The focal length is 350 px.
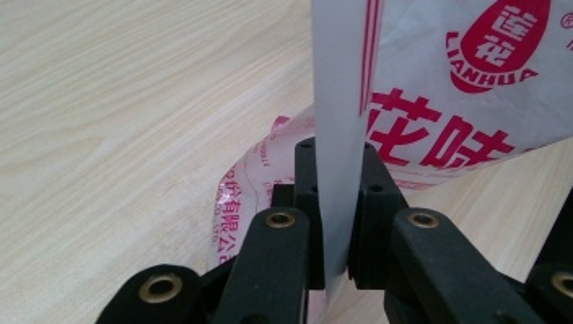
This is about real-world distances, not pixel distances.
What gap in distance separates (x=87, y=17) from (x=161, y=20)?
0.06m

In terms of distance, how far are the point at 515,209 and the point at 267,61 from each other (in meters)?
0.20

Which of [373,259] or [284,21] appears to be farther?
[284,21]

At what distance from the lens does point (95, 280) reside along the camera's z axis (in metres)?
0.18

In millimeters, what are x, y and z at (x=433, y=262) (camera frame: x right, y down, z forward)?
(25, 17, 59)

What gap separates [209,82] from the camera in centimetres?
26.1

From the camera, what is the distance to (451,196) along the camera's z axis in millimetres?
216

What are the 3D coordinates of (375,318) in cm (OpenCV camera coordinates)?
(4.4, 7.8, 17.2)

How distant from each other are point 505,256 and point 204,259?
0.17 m

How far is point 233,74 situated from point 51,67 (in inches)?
5.00

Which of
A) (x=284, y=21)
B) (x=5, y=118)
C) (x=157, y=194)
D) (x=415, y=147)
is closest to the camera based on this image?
(x=415, y=147)

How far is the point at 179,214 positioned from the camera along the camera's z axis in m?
0.20

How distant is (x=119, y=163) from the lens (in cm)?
21.6

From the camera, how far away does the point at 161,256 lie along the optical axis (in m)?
0.18

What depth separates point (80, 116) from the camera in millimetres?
235

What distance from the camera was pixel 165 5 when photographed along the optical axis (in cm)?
31.2

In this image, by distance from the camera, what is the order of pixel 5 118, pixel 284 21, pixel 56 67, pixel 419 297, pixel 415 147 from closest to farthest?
1. pixel 419 297
2. pixel 415 147
3. pixel 5 118
4. pixel 56 67
5. pixel 284 21

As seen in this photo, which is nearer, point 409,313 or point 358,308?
point 409,313

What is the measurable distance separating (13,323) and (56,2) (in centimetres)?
25.7

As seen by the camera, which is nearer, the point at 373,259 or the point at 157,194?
the point at 373,259

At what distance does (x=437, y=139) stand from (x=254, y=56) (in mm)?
177

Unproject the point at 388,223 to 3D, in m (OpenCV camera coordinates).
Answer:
(0.024, 0.014, 0.080)

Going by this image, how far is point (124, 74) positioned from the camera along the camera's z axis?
0.854 ft
